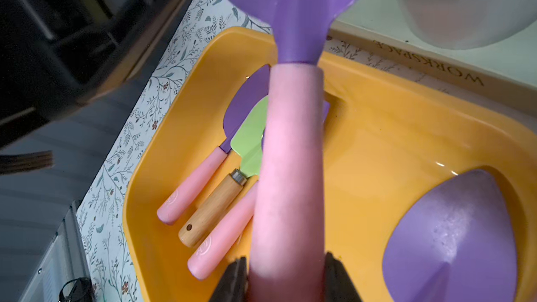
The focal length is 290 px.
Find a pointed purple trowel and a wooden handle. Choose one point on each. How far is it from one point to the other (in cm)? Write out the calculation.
Pointed purple trowel: at (452, 261), depth ≈ 17.6 cm
Wooden handle: at (213, 209), depth ≈ 31.2 cm
Difference in the image plane ≈ 18.3 cm
Depth difference = 31.2 - 17.6 = 13.6 cm
Distance = √(difference in the image plane² + depth difference²) = √(18.3² + 13.6²) = 22.8 cm
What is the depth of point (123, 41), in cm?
7.8
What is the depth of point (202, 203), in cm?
35.2
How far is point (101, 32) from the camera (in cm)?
7.6
